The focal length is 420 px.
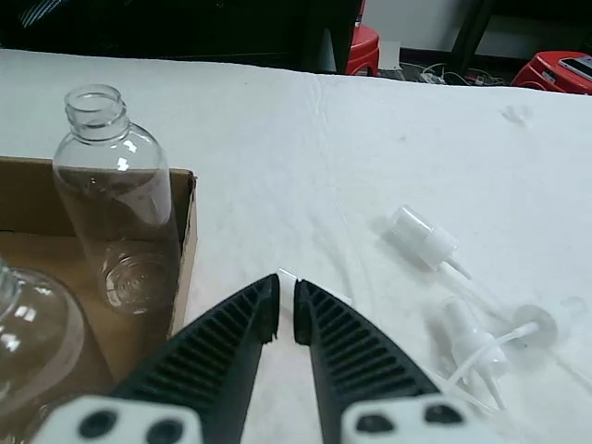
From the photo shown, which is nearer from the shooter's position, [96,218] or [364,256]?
[96,218]

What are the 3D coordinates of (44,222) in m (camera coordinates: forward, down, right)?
(0.224, 0.000, -0.139)

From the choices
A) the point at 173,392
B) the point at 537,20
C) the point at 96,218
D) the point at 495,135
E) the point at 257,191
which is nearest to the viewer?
the point at 173,392

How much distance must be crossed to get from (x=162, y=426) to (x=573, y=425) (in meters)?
0.208

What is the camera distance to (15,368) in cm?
10.2

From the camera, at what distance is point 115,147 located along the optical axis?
0.484ft

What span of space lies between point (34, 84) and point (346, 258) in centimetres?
29.2

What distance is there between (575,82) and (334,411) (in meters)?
1.411

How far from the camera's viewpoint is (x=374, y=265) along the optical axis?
0.827 feet

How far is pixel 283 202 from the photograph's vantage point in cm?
28.0

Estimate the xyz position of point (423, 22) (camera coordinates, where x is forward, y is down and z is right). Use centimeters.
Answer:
(184.0, -87.7, 52.2)

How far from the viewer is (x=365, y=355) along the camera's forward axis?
0.096m

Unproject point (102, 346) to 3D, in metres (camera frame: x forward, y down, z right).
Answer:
(0.196, 0.058, -0.094)

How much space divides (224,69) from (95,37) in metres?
0.240

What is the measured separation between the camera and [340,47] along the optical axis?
26.91 inches

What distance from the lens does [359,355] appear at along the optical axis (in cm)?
9.7

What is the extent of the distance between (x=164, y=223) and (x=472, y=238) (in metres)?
0.198

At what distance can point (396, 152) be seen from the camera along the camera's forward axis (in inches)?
13.16

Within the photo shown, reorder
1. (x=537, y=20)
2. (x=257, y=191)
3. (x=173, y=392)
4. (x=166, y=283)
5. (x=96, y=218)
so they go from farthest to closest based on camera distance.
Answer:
(x=537, y=20) → (x=257, y=191) → (x=166, y=283) → (x=96, y=218) → (x=173, y=392)

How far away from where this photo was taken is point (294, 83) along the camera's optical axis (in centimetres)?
38.5

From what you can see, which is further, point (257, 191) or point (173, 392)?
point (257, 191)

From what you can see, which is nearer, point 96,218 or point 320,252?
point 96,218

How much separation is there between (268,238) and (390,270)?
7.7 cm
